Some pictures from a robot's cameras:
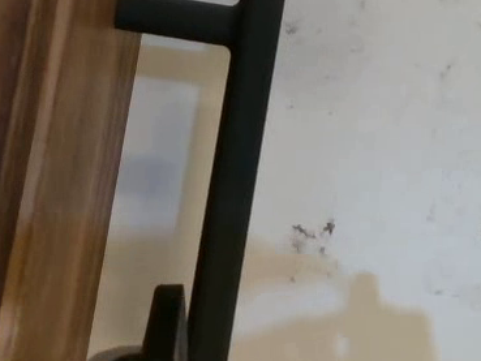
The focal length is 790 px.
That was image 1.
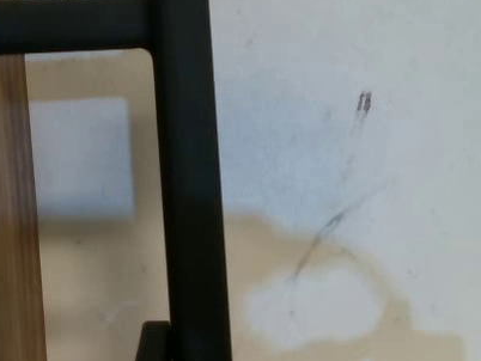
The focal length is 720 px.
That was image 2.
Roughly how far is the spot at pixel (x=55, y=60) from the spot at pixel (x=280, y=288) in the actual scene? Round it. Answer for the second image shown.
0.11 meters.

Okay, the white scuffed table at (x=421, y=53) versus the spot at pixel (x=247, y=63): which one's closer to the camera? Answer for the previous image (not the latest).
The spot at pixel (x=247, y=63).

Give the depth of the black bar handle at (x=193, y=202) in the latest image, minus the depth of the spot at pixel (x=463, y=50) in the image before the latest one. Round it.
-0.16 meters.

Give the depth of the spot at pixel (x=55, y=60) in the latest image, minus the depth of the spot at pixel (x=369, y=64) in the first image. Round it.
-0.08 meters.

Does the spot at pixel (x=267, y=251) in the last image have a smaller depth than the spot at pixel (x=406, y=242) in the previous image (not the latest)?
Yep.

